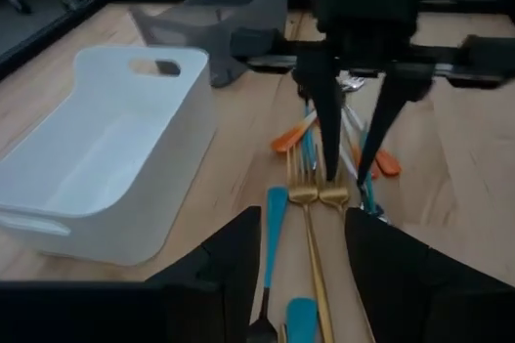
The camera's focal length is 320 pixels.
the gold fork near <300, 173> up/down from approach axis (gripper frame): down: 2 inches
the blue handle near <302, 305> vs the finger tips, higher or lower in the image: lower
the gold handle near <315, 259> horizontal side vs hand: right
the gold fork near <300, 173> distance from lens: 12 inches
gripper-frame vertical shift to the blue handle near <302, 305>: down: 4 inches
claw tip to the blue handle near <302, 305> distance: 5 inches
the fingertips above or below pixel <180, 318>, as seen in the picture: above
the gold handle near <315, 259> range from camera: 9 inches
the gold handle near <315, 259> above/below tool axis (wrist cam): down: 4 inches
